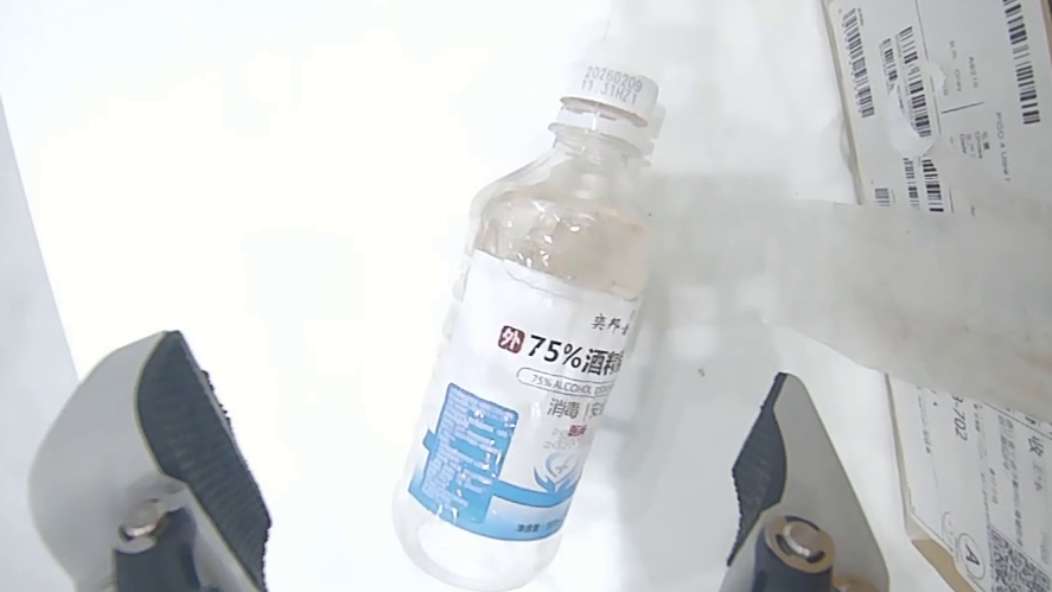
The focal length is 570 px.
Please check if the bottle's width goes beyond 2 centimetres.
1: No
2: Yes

2

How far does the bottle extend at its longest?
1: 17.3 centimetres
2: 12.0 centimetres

1

